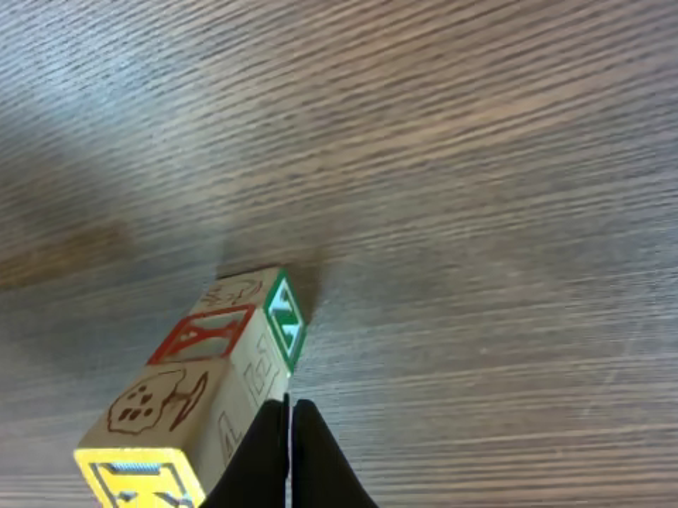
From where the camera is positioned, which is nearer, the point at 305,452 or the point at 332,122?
the point at 305,452

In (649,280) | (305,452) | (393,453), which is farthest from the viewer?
(393,453)

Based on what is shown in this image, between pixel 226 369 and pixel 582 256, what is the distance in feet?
0.384

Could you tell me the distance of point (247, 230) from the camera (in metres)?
0.167

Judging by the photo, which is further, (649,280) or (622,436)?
(622,436)

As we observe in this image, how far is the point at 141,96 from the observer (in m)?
0.151

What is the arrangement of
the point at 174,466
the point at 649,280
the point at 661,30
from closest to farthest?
the point at 174,466 → the point at 661,30 → the point at 649,280

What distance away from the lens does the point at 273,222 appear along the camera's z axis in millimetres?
164

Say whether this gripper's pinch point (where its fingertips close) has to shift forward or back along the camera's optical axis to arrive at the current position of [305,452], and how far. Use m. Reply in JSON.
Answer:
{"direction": "back", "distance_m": 0.025}

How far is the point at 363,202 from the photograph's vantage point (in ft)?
0.515

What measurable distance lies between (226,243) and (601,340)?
0.137 meters

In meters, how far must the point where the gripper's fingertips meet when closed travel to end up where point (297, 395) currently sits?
0.108

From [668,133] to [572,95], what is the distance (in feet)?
0.092

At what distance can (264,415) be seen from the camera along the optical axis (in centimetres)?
8.2

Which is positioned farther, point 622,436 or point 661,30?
point 622,436

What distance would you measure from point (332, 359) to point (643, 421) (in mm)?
115

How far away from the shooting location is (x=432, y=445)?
199 millimetres

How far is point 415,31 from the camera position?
0.133 metres

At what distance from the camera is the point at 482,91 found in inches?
5.42

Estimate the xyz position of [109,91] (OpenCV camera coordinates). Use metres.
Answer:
(-0.080, -0.057, 0.151)

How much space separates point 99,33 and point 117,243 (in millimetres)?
78

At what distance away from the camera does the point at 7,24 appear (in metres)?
0.145

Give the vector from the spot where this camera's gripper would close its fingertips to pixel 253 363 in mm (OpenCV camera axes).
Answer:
(-14, -3, 35)

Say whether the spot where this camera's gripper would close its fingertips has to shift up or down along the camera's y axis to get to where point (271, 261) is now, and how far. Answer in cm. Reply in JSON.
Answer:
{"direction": "up", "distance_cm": 3.2}

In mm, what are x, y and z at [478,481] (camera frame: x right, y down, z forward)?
(59, 98, 204)

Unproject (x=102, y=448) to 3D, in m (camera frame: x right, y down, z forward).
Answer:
(-0.051, 0.042, 0.094)

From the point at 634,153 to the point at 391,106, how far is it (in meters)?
0.070
